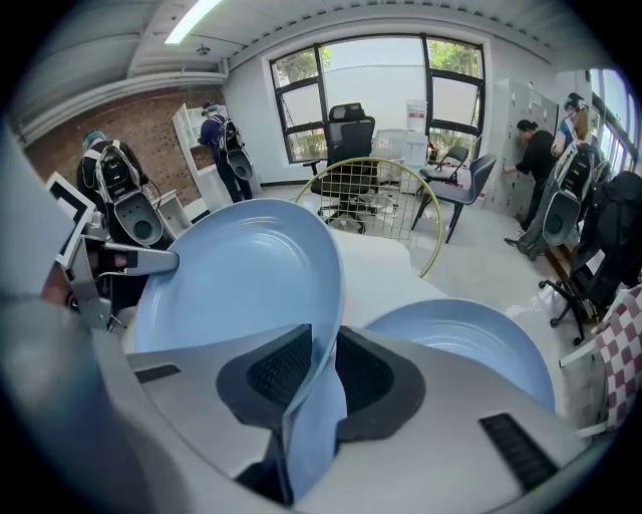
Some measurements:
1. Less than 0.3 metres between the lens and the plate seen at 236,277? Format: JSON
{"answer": true}
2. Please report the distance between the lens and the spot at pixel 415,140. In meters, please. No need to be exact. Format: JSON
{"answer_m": 1.5}
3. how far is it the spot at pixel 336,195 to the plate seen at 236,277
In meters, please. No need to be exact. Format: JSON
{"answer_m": 1.2}
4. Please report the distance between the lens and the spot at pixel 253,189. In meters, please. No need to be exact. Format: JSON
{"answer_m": 3.0}
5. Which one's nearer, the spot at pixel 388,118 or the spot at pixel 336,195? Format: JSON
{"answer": "spot at pixel 336,195"}
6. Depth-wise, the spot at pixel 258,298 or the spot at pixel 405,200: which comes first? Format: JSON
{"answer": "spot at pixel 258,298"}
